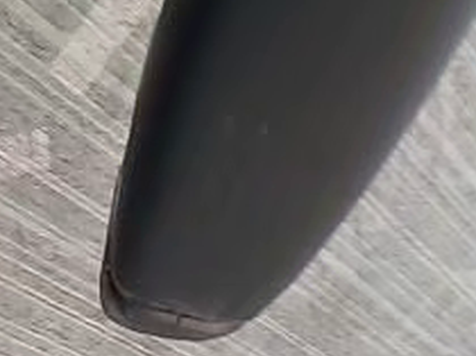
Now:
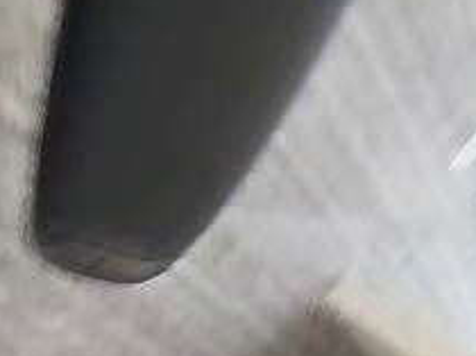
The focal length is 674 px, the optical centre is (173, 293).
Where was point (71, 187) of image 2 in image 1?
on the gripper
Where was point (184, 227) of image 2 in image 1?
on the gripper
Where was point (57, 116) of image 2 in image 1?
on the gripper
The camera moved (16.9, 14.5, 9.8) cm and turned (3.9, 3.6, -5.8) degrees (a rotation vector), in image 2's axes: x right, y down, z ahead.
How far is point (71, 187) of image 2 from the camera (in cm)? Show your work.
In image 1: it moves with the camera, so can't triangulate
Estimated depth: about 7.5 cm
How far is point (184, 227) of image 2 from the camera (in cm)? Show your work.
In image 1: it moves with the camera, so can't triangulate
Estimated depth: about 8.4 cm
